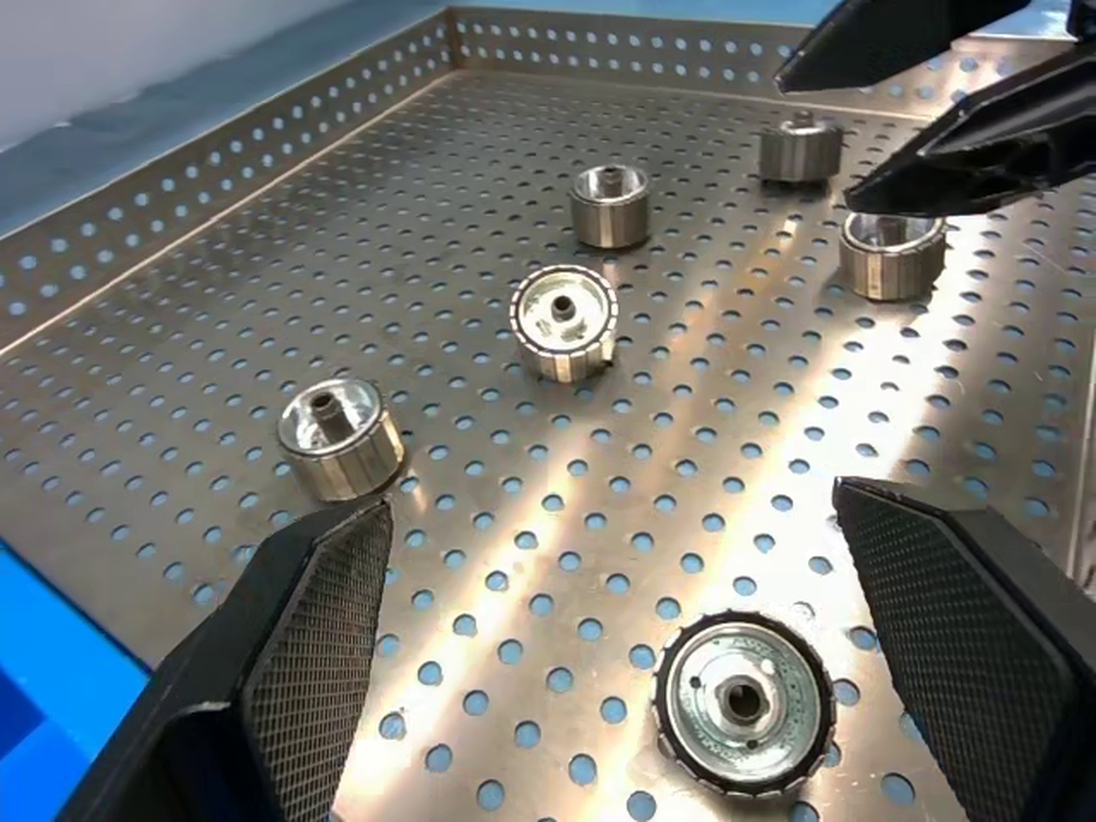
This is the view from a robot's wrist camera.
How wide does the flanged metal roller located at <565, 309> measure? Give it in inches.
Something like 1.7 inches.

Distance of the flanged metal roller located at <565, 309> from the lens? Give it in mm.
Around 275 millimeters.

